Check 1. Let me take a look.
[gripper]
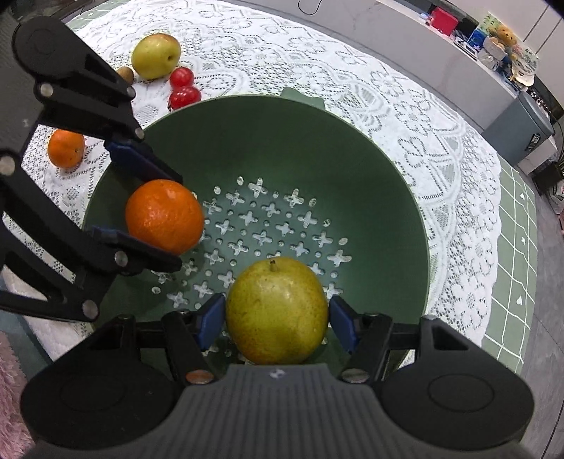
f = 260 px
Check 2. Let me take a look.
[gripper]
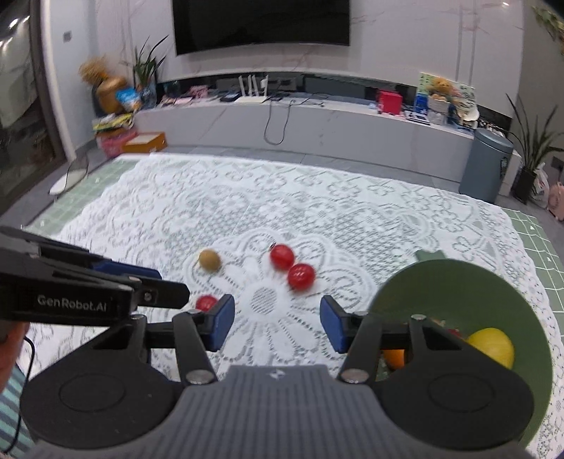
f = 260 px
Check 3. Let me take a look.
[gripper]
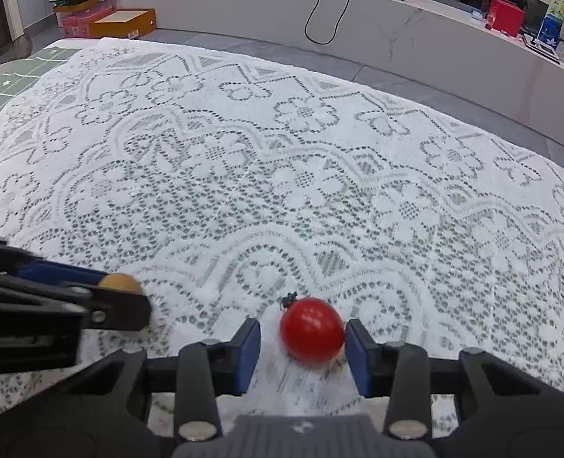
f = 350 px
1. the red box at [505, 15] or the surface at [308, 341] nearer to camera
The surface at [308, 341]
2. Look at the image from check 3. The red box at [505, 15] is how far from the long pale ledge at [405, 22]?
41.5cm
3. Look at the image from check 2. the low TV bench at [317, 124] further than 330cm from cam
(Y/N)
N
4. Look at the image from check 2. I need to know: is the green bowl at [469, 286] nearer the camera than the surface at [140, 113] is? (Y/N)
Y
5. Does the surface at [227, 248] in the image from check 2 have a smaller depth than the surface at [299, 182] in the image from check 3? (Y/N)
N
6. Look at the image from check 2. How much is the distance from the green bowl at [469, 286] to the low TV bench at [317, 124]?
143.0cm
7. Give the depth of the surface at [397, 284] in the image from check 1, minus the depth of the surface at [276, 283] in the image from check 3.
-5.2cm
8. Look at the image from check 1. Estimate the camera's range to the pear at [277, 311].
12.1cm
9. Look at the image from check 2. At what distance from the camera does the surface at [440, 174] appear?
137.3cm
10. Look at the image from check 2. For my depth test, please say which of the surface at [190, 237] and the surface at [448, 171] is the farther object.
The surface at [448, 171]
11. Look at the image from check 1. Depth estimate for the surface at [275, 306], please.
12.2cm
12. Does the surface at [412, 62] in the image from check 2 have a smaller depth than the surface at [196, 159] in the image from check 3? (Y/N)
N
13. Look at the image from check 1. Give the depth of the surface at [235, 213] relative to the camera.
21.8cm
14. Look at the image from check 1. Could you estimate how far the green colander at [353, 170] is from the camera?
17.8cm
